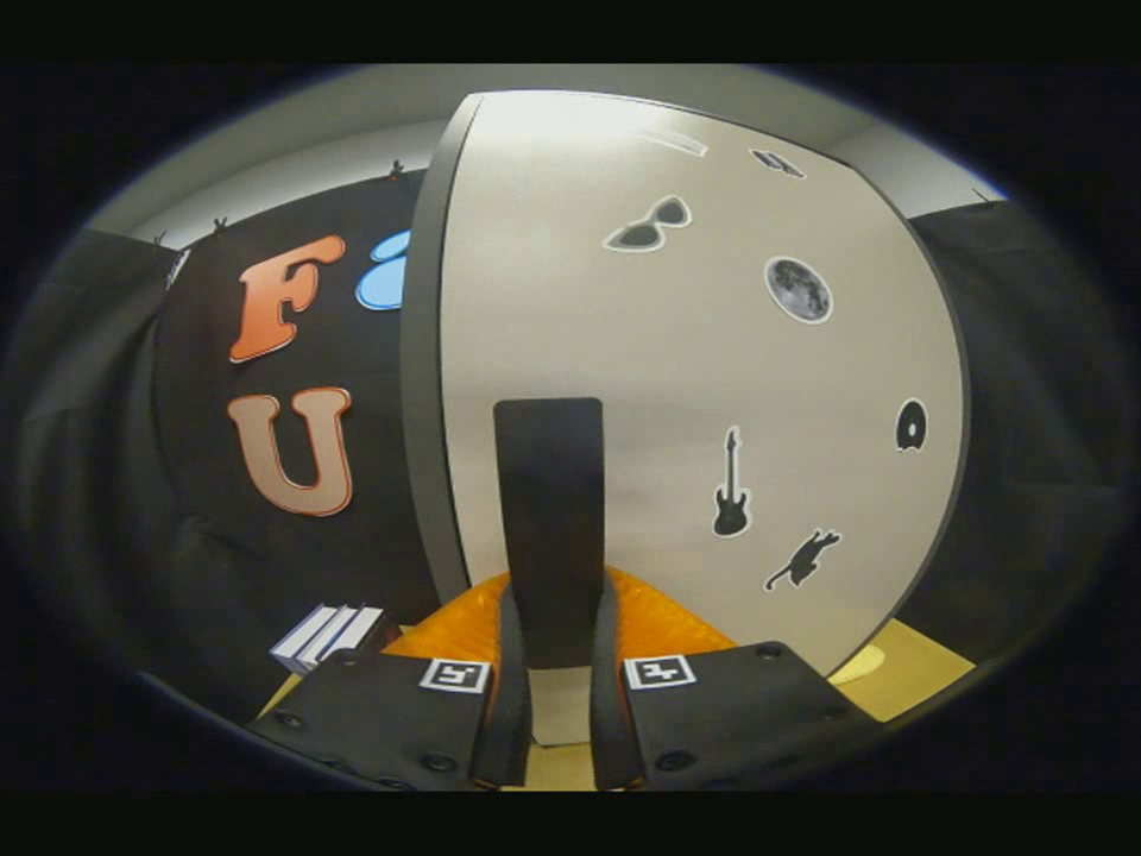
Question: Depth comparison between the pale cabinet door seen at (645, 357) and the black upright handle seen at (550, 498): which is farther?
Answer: pale cabinet door

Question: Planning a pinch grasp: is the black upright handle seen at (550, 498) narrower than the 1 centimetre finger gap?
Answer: No.

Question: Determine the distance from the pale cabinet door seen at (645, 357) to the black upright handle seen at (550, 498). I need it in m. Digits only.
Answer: 0.080

